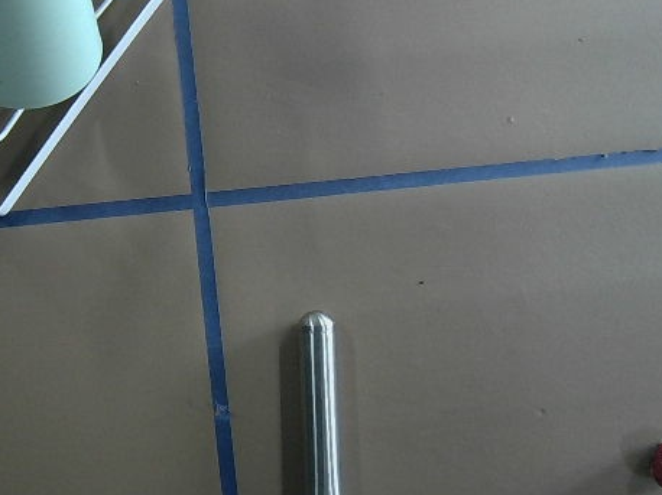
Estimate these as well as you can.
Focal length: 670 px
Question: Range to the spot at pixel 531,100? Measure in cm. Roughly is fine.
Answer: 45 centimeters

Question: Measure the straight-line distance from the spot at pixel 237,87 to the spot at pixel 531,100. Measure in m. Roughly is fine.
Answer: 0.19 meters

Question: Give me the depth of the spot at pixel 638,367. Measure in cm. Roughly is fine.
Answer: 45 centimeters

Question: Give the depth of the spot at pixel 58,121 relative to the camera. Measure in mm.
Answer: 409 millimeters

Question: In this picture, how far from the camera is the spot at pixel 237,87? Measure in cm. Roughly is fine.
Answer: 42 centimeters

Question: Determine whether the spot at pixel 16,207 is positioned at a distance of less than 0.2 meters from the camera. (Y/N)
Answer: N

